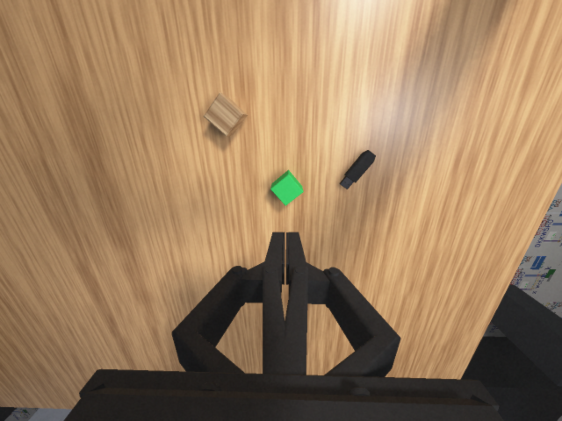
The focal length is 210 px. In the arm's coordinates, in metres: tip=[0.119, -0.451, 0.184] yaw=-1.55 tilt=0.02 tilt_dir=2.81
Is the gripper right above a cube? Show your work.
Cube: at (286, 188)
Where the gripper would land: (286, 191)
Gap right in the picture ~ 0.000 m
Gap up in the picture ~ 0.004 m
Picture right, in the arm's axes = (cos(yaw), sin(yaw)) = (cos(-1.55), sin(-1.55)) = (0.021, -1.000)
Picture up, in the arm's axes = (-sin(yaw), cos(yaw)) = (1.000, 0.021)
Move = gap right * picture right + gap up * picture up = 0.000 * (0.021, -1.000) + 0.004 * (1.000, 0.021) = (0.004, 0.000) m
Goal = tip + move = (0.119, -0.451) + (0.004, 0.000) = (0.123, -0.451) m
Length of the move = sqrt(0.004**2 + 0.000**2) = 0.004 m
Lined up (within 0.02 m)? 0.004 < 0.02, so yes
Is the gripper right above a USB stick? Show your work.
USB stick: at (357, 168)
Where the gripper would land: (286, 191)
Gap right in the picture ~ 0.084 m
Gap up in the picture ~ 0.023 m
Picture right, in the arm's axes = (cos(yaw), sin(yaw)) = (cos(-1.55), sin(-1.55)) = (0.021, -1.000)
Picture up, in the arm's axes = (-sin(yaw), cos(yaw)) = (1.000, 0.021)
Move = gap right * picture right + gap up * picture up = 0.084 * (0.021, -1.000) + 0.023 * (1.000, 0.021) = (0.025, -0.084) m
Goal = tip + move = (0.119, -0.451) + (0.025, -0.084) = (0.144, -0.535) m
Length of the move = sqrt(0.025**2 + (-0.084)**2) = 0.088 m
Lined up (within 0.02 m)? 0.088 >= 0.02, so no
